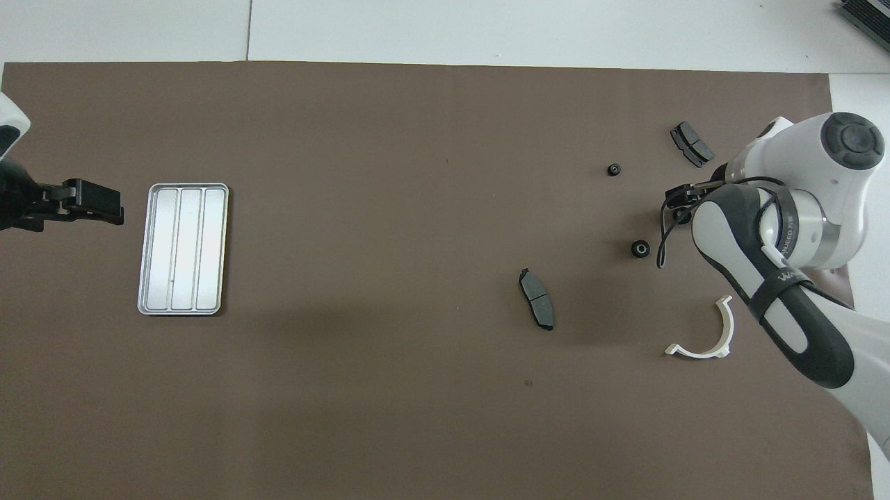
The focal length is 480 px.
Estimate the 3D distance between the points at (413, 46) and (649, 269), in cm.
62.2
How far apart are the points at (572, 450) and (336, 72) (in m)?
0.83
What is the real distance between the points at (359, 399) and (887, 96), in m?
1.16
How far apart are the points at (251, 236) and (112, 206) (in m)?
0.38
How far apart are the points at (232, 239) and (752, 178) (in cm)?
83.5
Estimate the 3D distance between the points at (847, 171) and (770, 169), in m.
0.09
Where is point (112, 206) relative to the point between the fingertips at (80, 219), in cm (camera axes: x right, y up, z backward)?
7.3, 1.1, 5.0
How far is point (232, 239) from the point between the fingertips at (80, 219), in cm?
31.7
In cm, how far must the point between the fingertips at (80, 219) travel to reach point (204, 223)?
32.5
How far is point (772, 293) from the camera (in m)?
0.48
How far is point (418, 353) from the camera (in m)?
0.85
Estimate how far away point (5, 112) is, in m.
0.38
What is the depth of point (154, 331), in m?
0.85
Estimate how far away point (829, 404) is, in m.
0.85
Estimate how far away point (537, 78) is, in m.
0.93
